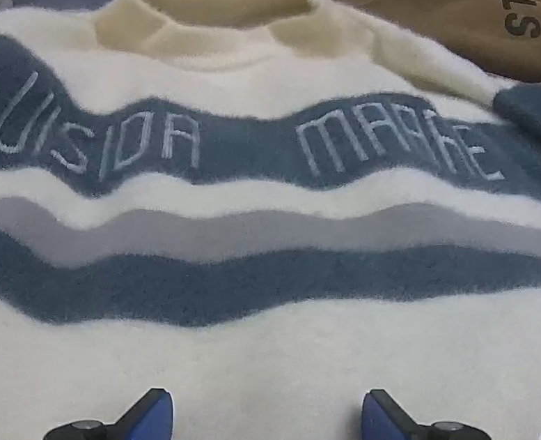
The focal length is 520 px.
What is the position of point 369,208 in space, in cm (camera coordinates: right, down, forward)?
(5.0, -0.6, 25.9)

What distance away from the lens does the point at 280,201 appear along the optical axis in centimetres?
25.7

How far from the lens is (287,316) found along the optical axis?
0.195 metres

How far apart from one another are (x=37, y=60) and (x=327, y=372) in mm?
238

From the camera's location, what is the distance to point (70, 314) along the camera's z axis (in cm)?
18.4

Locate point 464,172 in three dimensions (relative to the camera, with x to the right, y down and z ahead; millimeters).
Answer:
(115, -30, 294)

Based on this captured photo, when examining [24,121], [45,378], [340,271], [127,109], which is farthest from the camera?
[127,109]

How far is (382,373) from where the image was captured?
0.583 ft

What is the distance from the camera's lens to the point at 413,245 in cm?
23.7

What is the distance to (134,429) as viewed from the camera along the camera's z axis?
10.4cm

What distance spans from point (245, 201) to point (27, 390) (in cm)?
13.5

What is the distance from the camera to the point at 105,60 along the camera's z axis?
365 millimetres

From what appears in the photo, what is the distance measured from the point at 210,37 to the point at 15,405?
13.78 inches

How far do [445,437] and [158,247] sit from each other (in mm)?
154

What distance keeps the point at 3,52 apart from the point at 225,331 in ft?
0.660

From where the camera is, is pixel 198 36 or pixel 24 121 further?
pixel 198 36

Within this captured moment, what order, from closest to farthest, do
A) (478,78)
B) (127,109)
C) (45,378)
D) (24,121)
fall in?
1. (45,378)
2. (24,121)
3. (127,109)
4. (478,78)

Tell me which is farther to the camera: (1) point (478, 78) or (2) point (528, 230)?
(1) point (478, 78)

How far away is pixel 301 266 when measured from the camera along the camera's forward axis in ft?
0.716

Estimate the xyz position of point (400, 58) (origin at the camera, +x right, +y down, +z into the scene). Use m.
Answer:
(0.112, -0.142, 0.430)

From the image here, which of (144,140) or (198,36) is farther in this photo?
(198,36)

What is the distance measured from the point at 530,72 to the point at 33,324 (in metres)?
0.480

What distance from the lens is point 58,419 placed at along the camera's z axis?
5.77 inches
